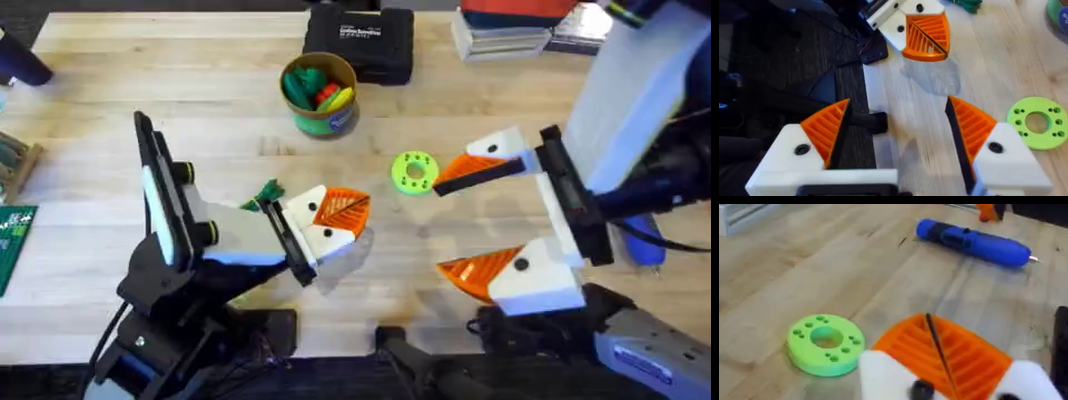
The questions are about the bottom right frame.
In the real world, how wide is the blue screwdriver at pixel (x=974, y=241), in centimeters? Just the number.

4.4

Before I go further, how long is the blue screwdriver at pixel (x=974, y=241), in centimeters? Just the number.

20.2

What depth would a depth sensor at the camera report for the blue screwdriver at pixel (x=974, y=241), in centimeters? Just the number.

61.4

